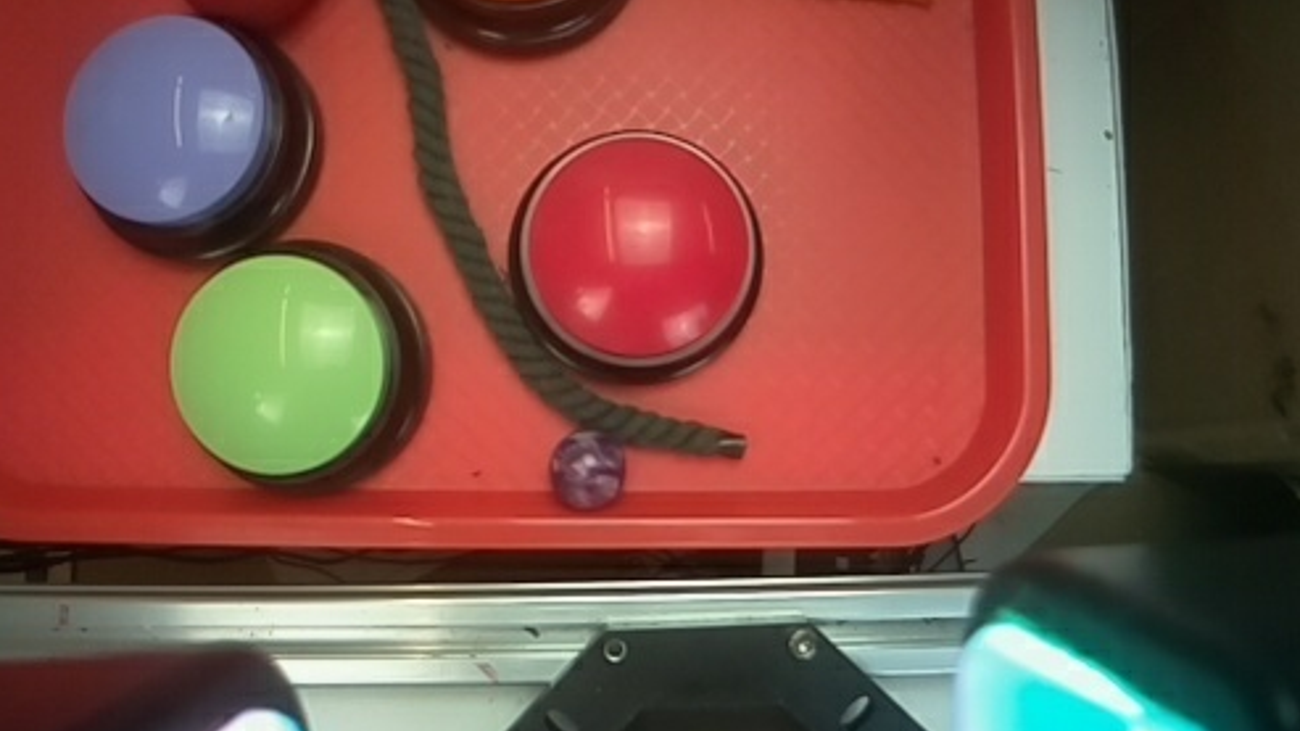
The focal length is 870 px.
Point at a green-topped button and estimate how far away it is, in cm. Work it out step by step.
Pixel: (283, 362)
Opposite edges: (172, 365), (428, 365)
Size in the image = 428 - 172 = 256 px
True size ~ 7.9 cm
Depth = focal length * true size / size in the image = 870 * 7.9 / 256 = 26.8 cm
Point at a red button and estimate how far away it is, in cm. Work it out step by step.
Pixel: (639, 246)
Opposite edges: (516, 245), (758, 261)
Size in the image = sqrt((758 - 516)**2 + (261 - 245)**2) = 243 px
True size ~ 7.9 cm
Depth = focal length * true size / size in the image = 870 * 7.9 / 243 = 28.3 cm
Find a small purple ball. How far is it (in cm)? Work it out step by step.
Pixel: (589, 468)
Opposite edges: (588, 434), (588, 510)
Size in the image = 510 - 434 = 76 px
True size ~ 2.5 cm
Depth = focal length * true size / size in the image = 870 * 2.5 / 76 = 28.6 cm
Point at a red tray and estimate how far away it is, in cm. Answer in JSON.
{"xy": [874, 217], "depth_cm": 30.7}
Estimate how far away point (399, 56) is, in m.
0.302
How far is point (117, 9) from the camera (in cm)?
30.7
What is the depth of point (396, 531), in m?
0.284
